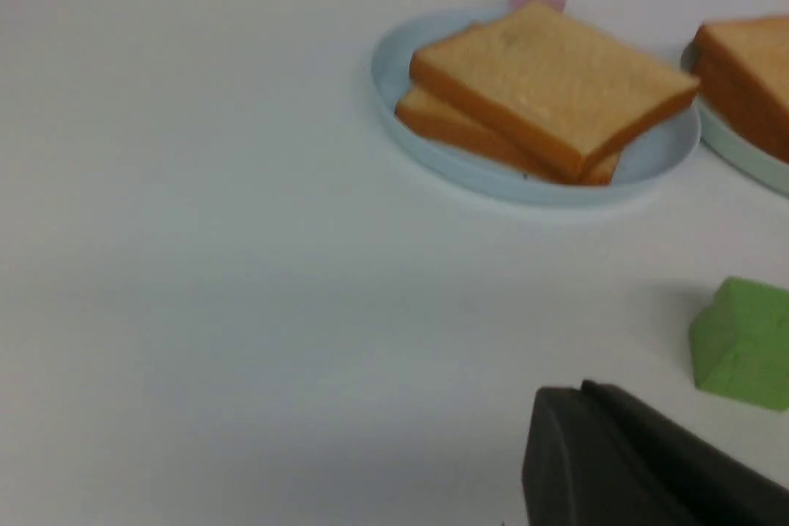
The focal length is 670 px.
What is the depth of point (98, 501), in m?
0.21
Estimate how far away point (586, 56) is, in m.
0.36
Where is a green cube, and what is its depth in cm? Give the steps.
Pixel: (740, 342)
Edges: (738, 278), (738, 400)
Apparent span = 400 - 278 = 122 px
True span: about 4.8 cm
Depth = focal length * true span / apparent span = 670 * 4.8 / 122 = 26.4 cm
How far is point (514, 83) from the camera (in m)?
0.34
